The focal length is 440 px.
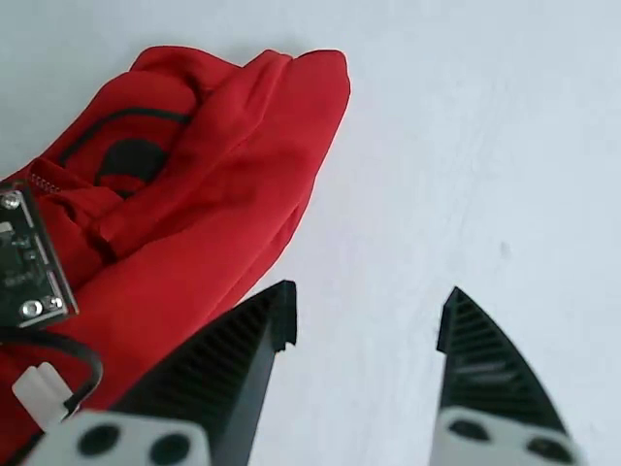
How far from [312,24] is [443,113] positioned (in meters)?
0.098

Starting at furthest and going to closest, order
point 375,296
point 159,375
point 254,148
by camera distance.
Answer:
point 375,296 → point 254,148 → point 159,375

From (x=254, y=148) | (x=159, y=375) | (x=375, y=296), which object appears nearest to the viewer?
(x=159, y=375)

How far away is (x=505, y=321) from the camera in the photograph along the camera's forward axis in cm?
27.7

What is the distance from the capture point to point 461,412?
81mm

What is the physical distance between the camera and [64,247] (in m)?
0.203

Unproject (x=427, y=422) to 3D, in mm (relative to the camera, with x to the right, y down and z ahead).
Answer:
(65, 115, 268)

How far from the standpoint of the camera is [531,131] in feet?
0.932

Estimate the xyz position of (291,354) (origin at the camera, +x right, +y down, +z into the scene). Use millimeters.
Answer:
(-17, 71, 258)

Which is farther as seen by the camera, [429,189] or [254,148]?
[429,189]

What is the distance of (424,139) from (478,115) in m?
0.040

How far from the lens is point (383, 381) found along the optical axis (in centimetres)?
26.5

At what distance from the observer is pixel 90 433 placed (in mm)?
73

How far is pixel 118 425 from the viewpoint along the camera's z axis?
75 millimetres

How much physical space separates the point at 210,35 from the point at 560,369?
0.299 meters

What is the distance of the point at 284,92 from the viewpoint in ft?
0.765

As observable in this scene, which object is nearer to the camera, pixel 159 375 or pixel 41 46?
pixel 159 375

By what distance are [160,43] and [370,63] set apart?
0.125 meters

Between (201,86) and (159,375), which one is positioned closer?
(159,375)

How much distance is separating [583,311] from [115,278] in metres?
0.278

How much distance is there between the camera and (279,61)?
0.236m

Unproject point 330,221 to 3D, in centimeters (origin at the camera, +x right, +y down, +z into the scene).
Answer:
(0.6, -0.7, 26.4)

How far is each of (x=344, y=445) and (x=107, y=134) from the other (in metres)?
0.222
